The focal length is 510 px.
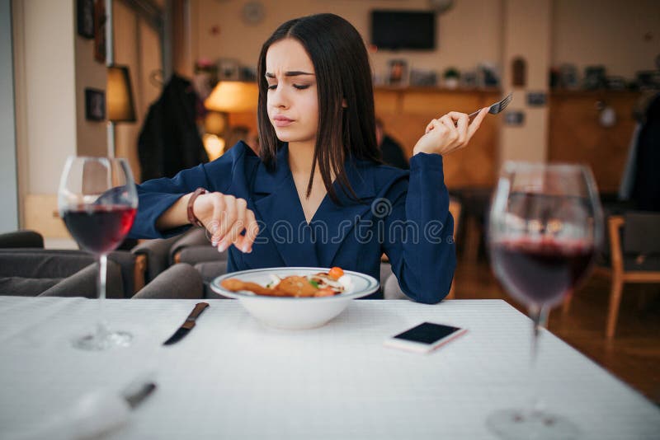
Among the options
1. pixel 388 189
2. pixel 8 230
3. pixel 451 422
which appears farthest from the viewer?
pixel 8 230

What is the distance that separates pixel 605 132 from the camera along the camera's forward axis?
7590 millimetres

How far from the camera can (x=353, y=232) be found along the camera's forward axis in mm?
1283

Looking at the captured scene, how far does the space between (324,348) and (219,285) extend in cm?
19

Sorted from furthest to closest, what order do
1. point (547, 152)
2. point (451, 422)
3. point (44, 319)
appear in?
point (547, 152) > point (44, 319) > point (451, 422)

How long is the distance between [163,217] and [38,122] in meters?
2.36

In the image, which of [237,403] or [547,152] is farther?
[547,152]

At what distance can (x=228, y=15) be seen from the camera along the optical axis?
7180mm

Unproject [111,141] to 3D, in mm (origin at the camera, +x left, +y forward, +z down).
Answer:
(1885, 4445, -681)

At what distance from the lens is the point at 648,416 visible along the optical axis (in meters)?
0.49

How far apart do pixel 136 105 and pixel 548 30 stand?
554cm

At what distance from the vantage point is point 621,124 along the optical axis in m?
7.56

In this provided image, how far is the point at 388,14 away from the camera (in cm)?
708

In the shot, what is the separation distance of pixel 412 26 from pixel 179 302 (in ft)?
23.0

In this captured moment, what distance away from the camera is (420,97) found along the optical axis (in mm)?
7430

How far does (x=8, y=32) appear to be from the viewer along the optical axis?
9.18 ft

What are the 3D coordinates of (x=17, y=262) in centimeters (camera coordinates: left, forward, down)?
(101, 166, 14)

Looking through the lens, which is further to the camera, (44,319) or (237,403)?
(44,319)

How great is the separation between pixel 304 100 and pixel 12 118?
2344mm

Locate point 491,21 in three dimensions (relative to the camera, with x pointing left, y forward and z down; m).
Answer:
(-2.31, 7.38, -2.86)

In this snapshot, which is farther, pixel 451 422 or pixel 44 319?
pixel 44 319

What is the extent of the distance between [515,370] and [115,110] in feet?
11.9

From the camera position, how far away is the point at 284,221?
1.29 m
